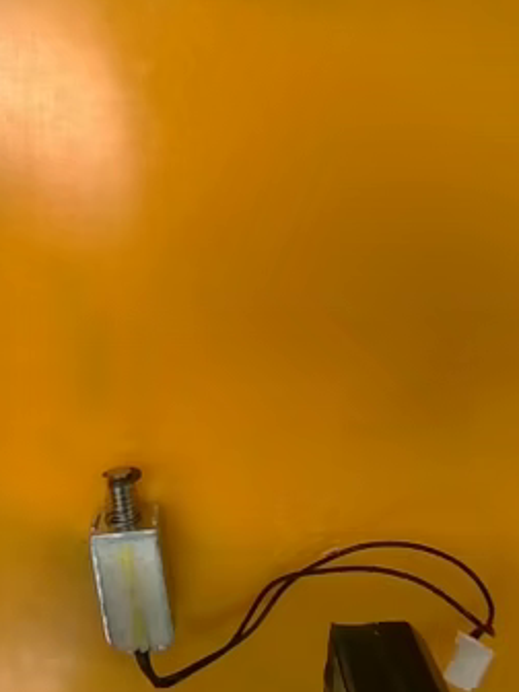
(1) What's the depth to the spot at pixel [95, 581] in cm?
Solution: approx. 14.1 centimetres
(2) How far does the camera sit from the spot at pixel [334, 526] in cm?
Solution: approx. 14.3 centimetres
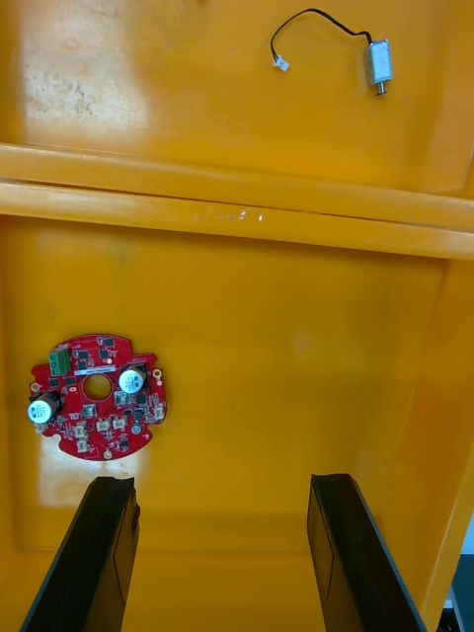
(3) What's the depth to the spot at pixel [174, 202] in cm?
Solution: approx. 18.5 centimetres
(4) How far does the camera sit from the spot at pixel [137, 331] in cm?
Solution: approx. 26.7 centimetres
